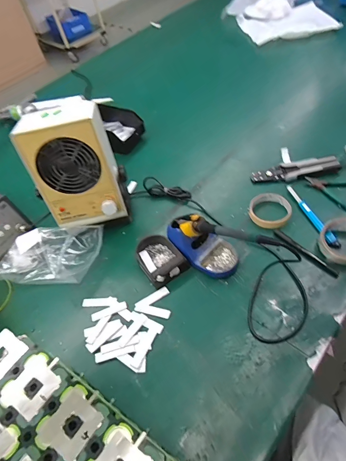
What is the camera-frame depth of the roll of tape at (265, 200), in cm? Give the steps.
Edges: (248, 211), (292, 211)
True span across the view ≈ 9.5 cm
Span in pixels = 292 - 248 = 44 px
Focal length ≈ 310 px
Distance = focal length * true span / span in pixels = 310 * 9.5 / 44 = 66.9 cm
